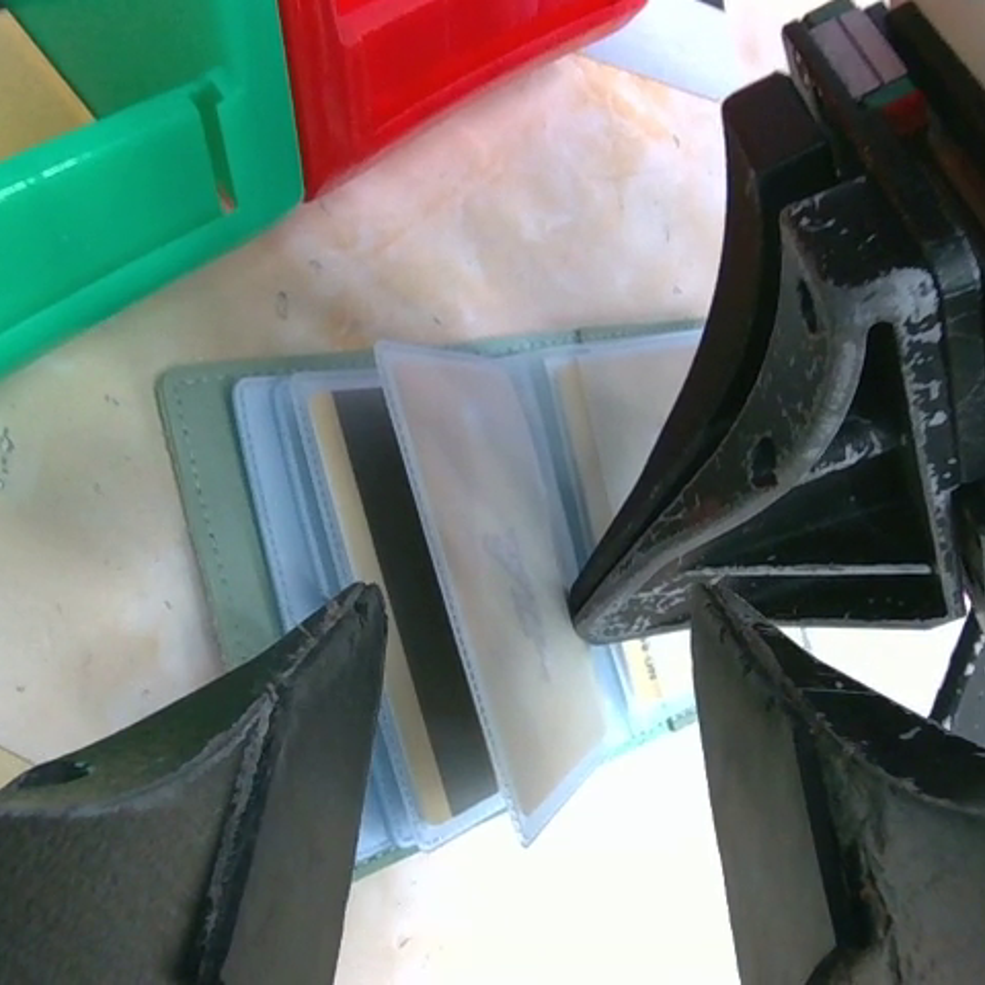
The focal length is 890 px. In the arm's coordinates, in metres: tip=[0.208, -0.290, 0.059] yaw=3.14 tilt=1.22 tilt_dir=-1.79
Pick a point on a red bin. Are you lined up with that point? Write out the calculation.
Red bin: at (390, 60)
Going straight down, the gripper lands at: (481, 622)
Offset right in the picture ≈ -0.031 m
Offset up in the picture ≈ 0.099 m
Picture right, in the arm's axes = (cos(yaw), sin(yaw)) = (cos(3.14), sin(3.14)) = (-1.000, 0.002)
Picture up, in the arm's axes = (-sin(yaw), cos(yaw)) = (-0.002, -1.000)
Move = offset right × picture right + offset up × picture up = -0.031 × (-1.000, 0.002) + 0.099 × (-0.002, -1.000) = (0.031, -0.099) m
Target = tip + move = (0.208, -0.290) + (0.031, -0.099) = (0.239, -0.389) m
Length of the move = √(0.031² + (-0.099)²) = 0.104 m
Lined up (within 0.02 m)? 0.104 ≥ 0.02, so no
